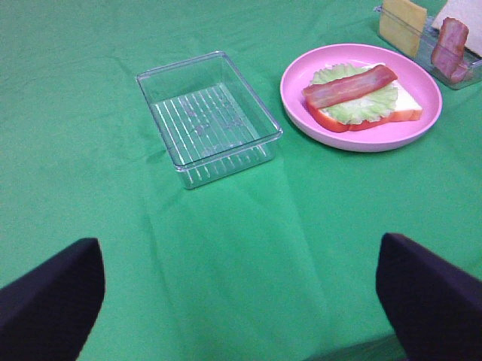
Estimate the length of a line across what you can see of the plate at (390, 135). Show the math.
True size ~ 20.5 cm
Opposite edges: (282, 97), (441, 97)
Apparent size = 441 - 282 = 159 px
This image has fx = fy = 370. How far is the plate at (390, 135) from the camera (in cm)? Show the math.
Depth = focal length * true size / apparent size = 370 * 20.5 / 159 = 47.7 cm
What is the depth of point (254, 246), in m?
0.39
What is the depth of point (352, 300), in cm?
35.2
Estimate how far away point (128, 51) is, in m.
0.64
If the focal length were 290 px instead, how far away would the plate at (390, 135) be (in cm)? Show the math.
Depth = focal length * true size / apparent size = 290 * 20.5 / 159 = 37.4 cm
